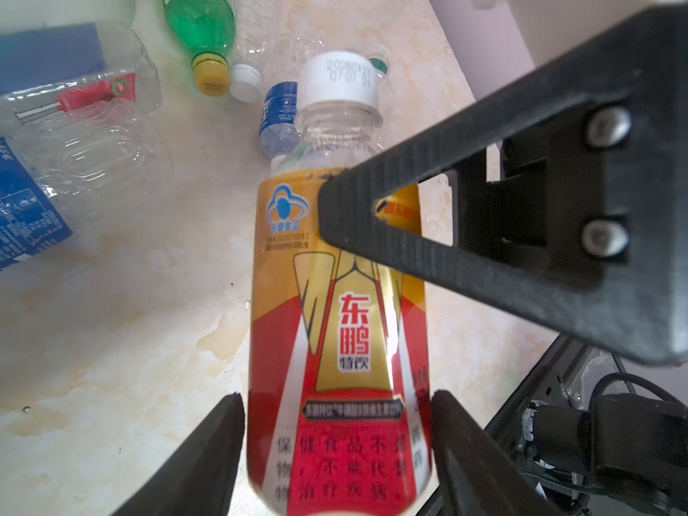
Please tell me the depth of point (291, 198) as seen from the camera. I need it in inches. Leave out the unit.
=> 3.2
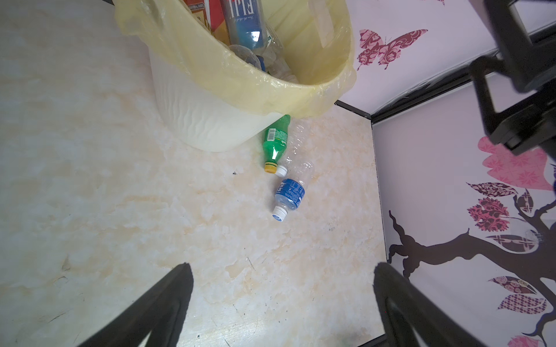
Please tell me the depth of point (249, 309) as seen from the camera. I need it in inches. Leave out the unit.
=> 16.1
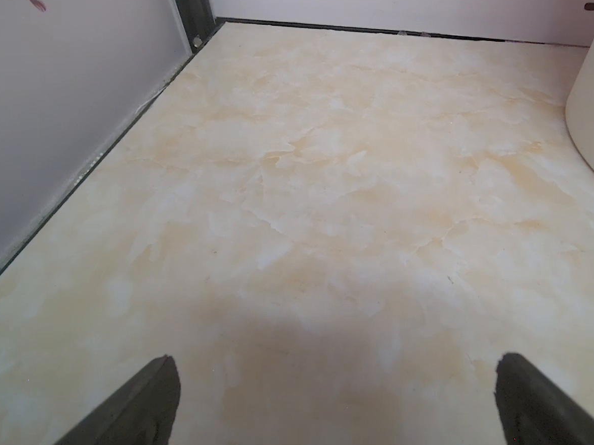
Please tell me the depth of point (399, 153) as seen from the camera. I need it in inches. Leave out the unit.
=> 9.8
